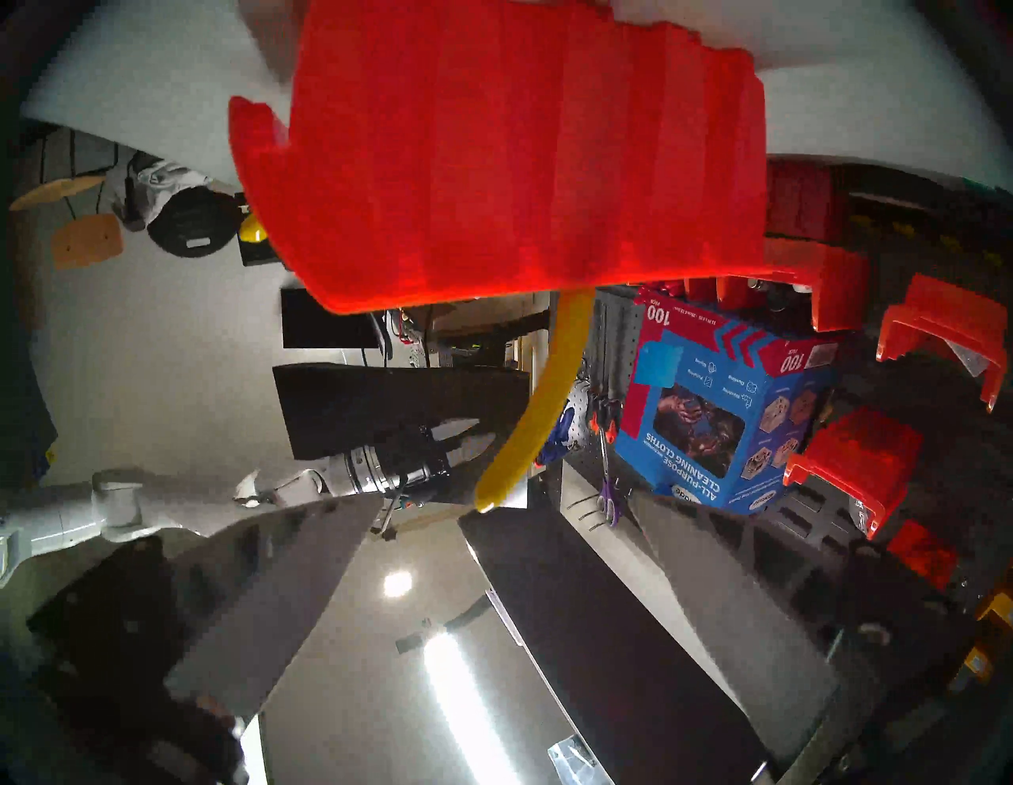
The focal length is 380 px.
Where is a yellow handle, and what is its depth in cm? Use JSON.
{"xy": [508, 467], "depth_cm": 10.3}
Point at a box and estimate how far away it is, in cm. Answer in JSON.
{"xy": [722, 396], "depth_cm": 38.1}
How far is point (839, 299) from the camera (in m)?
0.307
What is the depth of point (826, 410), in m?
0.407
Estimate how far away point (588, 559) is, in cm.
100.7
